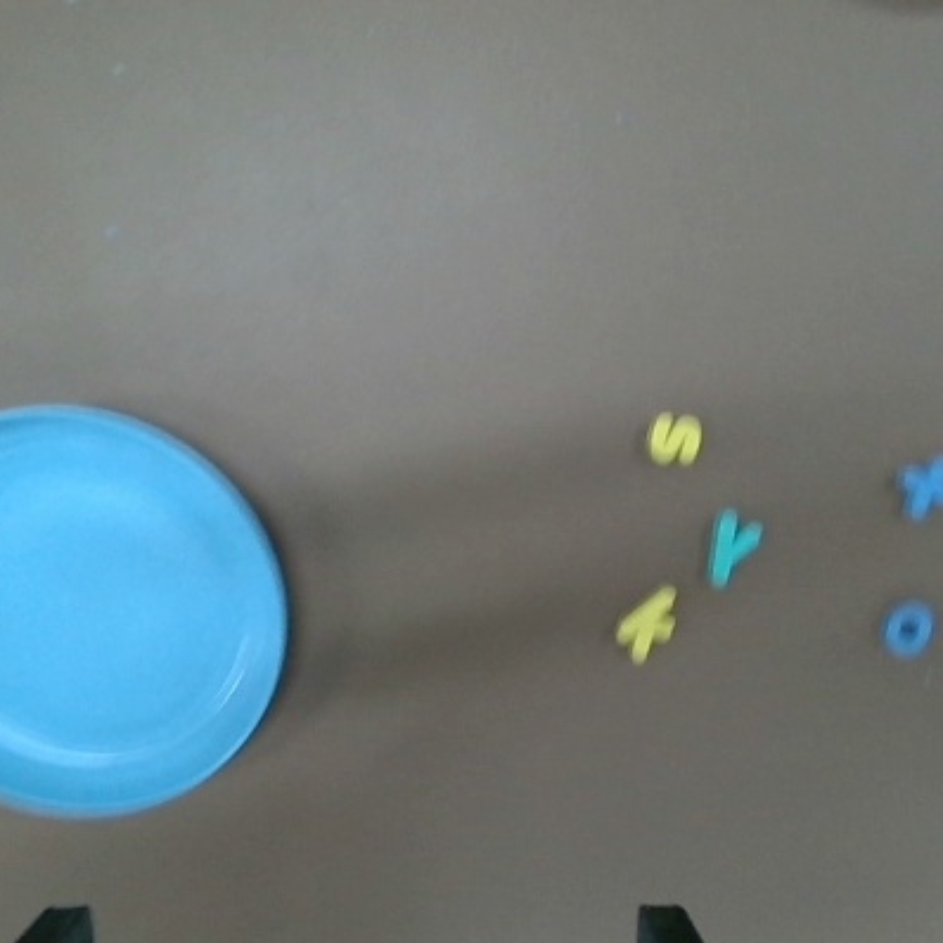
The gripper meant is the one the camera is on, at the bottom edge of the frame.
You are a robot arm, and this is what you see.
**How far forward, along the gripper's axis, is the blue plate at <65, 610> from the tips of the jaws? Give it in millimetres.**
282 millimetres

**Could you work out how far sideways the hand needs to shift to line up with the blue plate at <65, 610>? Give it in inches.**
6.5 inches to the left

